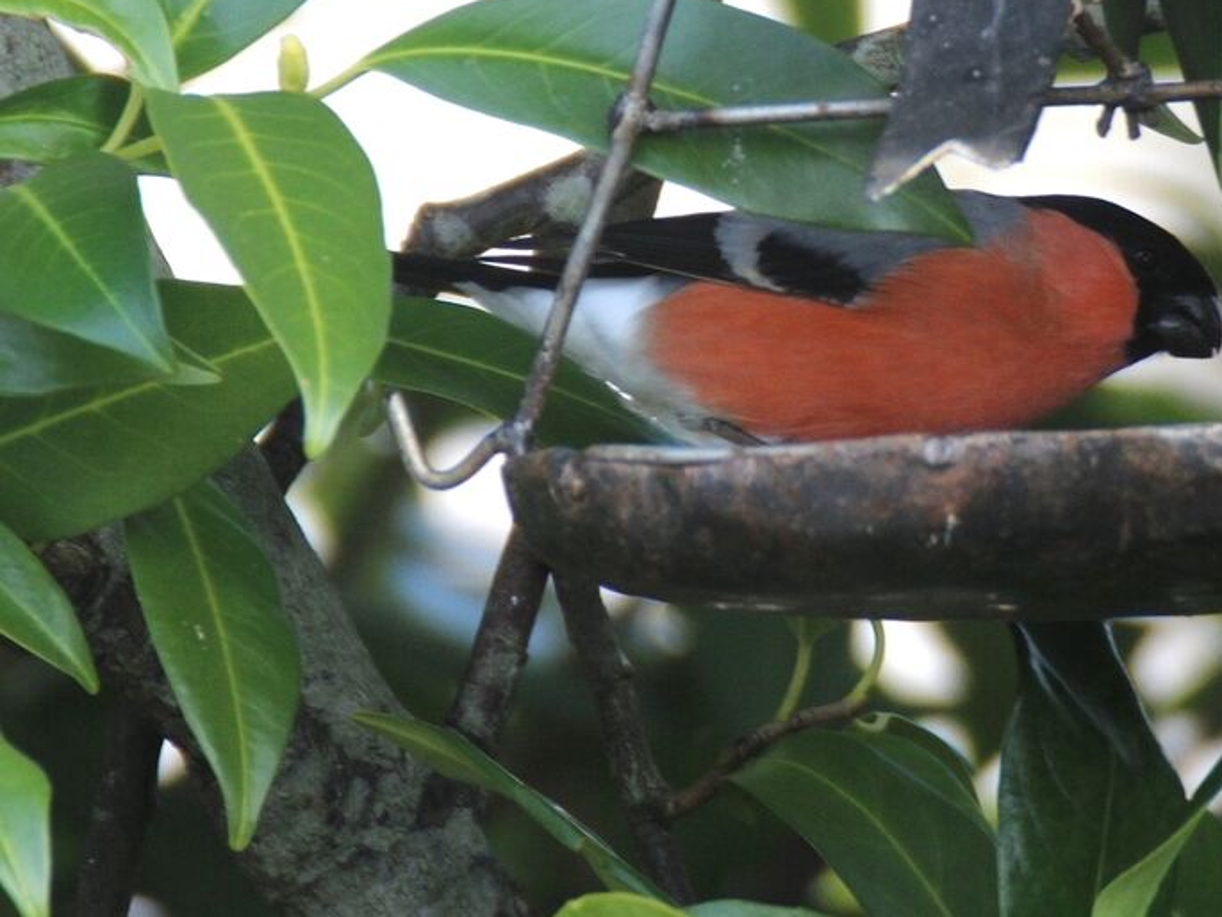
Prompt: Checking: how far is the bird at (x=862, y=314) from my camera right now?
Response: 0.632 metres.

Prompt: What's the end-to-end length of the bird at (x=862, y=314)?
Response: 0.172 metres.

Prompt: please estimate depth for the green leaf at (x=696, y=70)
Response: 0.470 metres.

